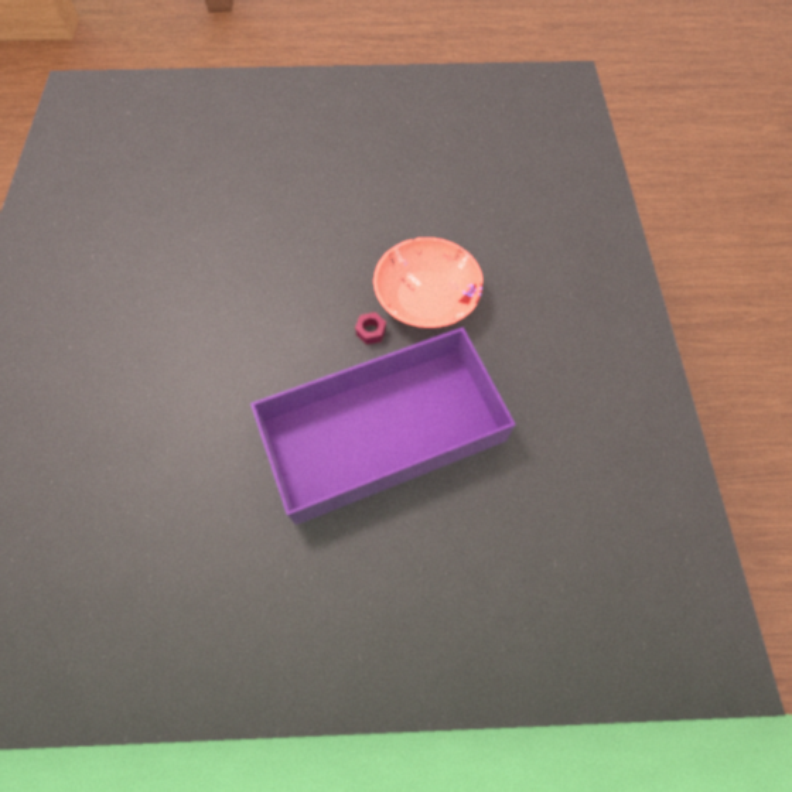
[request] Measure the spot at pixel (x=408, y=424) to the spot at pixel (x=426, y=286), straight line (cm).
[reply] 22
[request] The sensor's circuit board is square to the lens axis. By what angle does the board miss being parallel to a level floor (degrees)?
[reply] 25
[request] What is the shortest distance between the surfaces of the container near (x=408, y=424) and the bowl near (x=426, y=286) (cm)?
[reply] 2
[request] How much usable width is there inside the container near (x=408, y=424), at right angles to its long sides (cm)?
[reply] 14
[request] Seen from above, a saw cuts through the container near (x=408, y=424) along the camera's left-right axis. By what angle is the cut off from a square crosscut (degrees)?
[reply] 67
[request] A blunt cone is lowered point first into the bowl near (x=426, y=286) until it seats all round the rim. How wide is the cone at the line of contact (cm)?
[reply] 15
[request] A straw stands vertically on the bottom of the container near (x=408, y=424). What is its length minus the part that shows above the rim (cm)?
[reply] 6
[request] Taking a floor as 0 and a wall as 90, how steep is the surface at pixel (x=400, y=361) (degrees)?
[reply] 90
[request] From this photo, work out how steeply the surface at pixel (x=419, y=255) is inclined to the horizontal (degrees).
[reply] 44
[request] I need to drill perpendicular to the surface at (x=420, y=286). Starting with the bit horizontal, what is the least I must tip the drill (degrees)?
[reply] 90
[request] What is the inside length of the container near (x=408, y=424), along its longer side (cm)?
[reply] 29
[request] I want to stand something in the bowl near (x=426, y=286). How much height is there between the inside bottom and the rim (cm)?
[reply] 3
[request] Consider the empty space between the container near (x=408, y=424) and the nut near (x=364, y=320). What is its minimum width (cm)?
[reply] 5
